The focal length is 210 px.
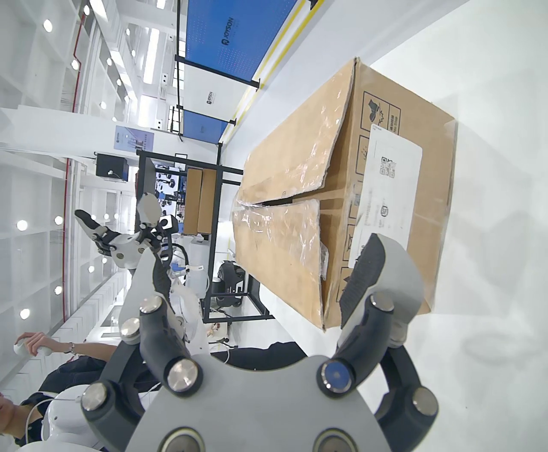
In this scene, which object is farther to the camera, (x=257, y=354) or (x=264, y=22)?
(x=264, y=22)

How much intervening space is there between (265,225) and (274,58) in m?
2.344

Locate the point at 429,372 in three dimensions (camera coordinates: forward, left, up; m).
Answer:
(0.243, -0.195, -0.187)

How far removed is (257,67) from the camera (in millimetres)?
2132

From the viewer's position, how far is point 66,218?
3902 mm

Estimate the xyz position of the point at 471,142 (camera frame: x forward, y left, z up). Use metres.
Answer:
(0.219, -0.224, 0.089)

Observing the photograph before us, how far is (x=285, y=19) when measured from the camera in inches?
65.17

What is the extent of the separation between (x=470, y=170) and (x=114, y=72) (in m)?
6.349

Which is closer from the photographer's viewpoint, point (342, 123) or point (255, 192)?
point (342, 123)

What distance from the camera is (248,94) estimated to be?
249.7cm

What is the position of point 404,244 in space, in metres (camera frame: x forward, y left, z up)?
(0.207, -0.134, -0.023)

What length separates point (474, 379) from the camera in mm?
199

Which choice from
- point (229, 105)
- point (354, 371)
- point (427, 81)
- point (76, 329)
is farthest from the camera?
point (76, 329)

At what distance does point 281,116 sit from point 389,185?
1.738 meters

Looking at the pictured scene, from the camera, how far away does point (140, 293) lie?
0.085 meters

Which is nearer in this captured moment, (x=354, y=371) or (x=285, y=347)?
(x=354, y=371)

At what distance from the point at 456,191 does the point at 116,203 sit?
18.166 feet

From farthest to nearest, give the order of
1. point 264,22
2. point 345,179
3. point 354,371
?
point 264,22 > point 345,179 > point 354,371

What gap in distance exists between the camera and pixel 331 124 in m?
0.178

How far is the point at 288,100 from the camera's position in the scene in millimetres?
1655

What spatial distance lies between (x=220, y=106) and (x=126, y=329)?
3.160 metres

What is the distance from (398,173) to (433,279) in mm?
139

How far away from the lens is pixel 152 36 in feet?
13.264
